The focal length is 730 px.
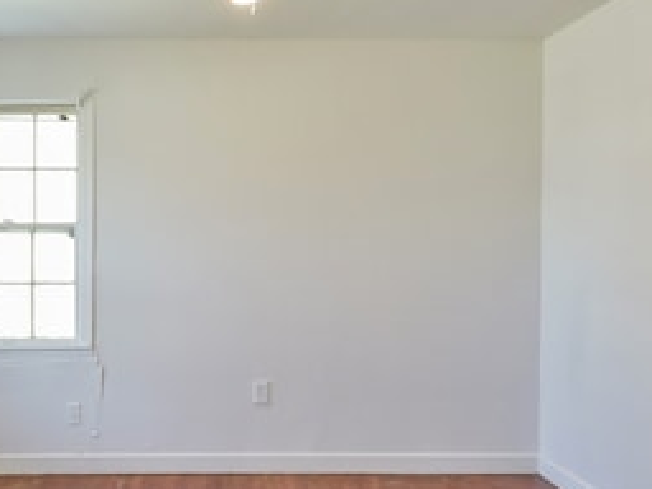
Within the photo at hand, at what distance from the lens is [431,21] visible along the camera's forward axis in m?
3.80

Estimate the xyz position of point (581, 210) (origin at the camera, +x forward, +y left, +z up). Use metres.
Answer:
(3.87, -1.24, 0.18)

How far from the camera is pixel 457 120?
13.8ft

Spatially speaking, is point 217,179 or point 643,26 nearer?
point 643,26

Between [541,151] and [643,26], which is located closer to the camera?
[643,26]

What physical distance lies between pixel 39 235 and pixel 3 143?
21.8 inches

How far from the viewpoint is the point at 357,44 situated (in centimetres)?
409

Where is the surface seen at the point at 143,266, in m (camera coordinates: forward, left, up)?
(3.95, 1.02, -0.12)

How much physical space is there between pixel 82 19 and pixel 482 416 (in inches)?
118

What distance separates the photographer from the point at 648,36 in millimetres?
3306

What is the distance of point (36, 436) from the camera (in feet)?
12.7

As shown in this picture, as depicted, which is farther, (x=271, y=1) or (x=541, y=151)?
(x=541, y=151)

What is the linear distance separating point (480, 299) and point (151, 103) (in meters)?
2.12

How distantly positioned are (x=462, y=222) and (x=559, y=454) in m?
1.31

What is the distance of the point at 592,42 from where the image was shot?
12.3 ft

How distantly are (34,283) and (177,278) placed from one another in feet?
2.62

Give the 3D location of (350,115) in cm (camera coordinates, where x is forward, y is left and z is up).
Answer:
(411, -11, 72)

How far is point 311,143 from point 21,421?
2213mm

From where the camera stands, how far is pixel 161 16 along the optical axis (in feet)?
11.5

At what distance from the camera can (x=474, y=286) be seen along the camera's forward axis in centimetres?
422

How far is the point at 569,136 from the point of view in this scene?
13.1ft
